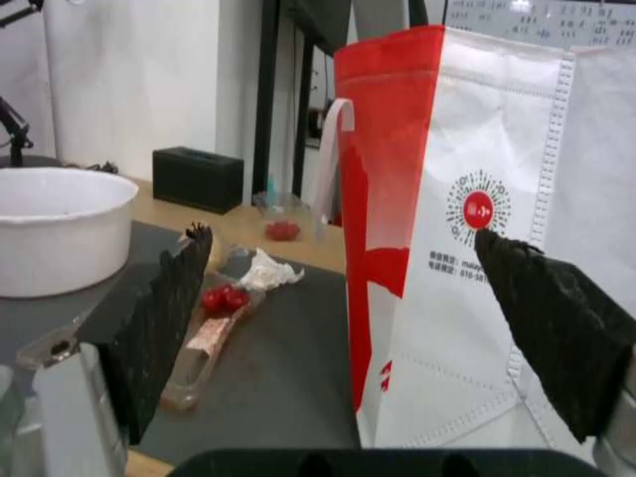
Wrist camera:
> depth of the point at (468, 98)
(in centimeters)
~24.4 cm
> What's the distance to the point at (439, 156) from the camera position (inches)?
~9.8 in
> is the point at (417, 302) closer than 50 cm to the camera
yes
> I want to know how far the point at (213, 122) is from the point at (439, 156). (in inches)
~31.5 in
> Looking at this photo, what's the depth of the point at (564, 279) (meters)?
~0.086 m
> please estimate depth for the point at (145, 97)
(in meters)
~0.942 m
